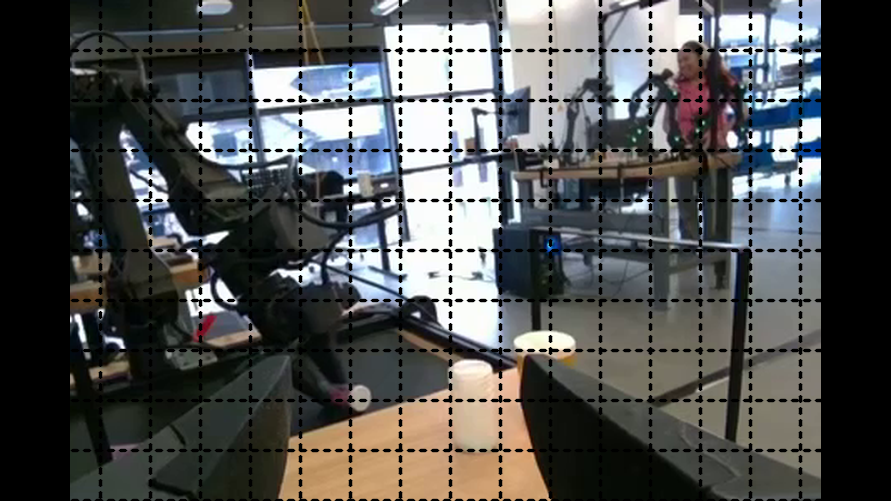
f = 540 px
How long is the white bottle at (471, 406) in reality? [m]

Roughly 0.073 m at its longest.

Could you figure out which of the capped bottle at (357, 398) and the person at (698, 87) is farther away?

The person is further.

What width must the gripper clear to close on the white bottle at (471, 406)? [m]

0.035 m, roughly.

